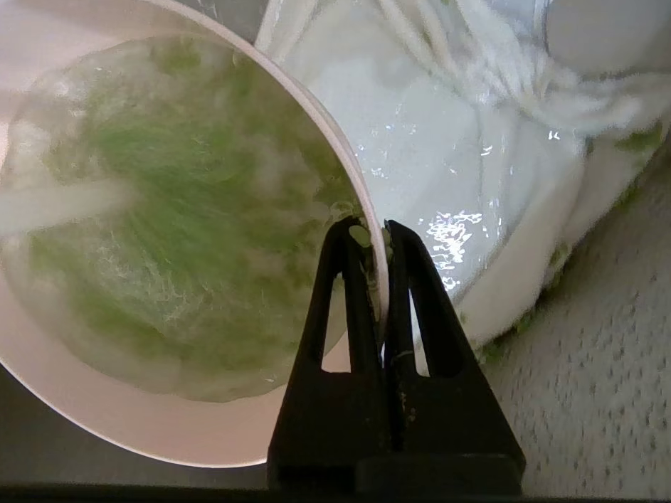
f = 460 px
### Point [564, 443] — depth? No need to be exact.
Point [564, 443] sits about 10 in away.

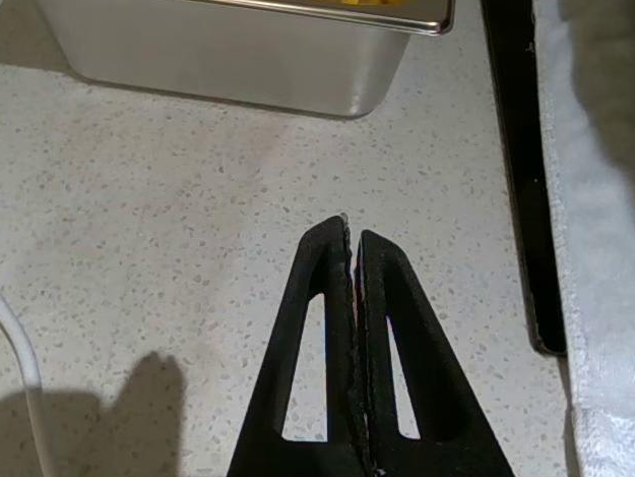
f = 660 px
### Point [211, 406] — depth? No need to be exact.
Point [211, 406] sits about 12 in away.

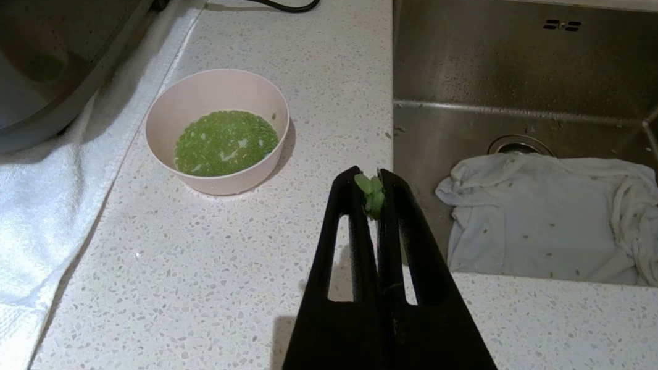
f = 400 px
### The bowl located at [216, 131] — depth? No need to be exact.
The bowl located at [216, 131] sits about 15 in away.

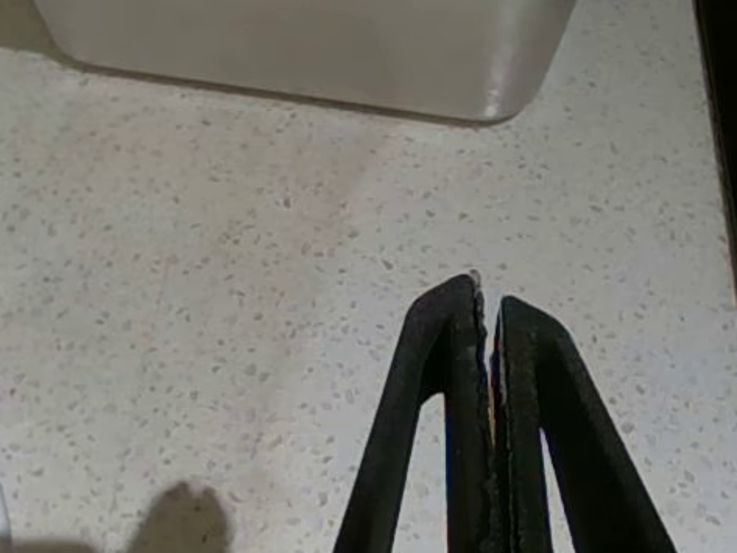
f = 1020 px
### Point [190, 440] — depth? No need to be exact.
Point [190, 440] sits about 13 in away.

